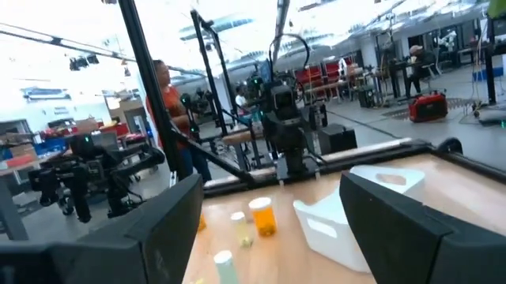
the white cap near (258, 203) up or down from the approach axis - down
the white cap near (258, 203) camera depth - 51.3 centimeters
